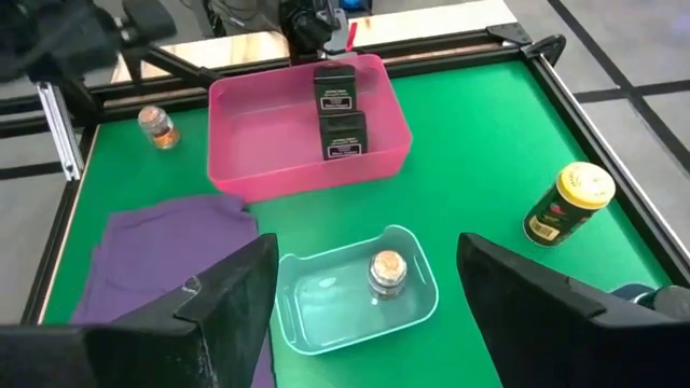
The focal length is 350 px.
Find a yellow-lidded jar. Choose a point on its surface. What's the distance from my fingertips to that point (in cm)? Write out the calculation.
Where the fingertips would meet: at (377, 252), depth ≈ 10.9 cm
Yellow-lidded jar: at (580, 193), depth ≈ 33.7 cm
Forward = object depth - fingertip depth = 33.7 - 10.9 = 22.8 cm
Right of the fingertips ≈ 21.9 cm
Down from the fingertips ≈ -1.8 cm
Straight-line distance = sqrt(forward^2 + right^2 + down^2) = sqrt(22.8^2 + 21.9^2 + (-1.8)^2) = 31.7 cm
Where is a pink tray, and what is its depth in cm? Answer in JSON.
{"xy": [272, 108], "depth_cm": 56.2}
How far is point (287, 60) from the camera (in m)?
0.61
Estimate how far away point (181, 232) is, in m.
0.45
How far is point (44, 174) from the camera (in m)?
1.29
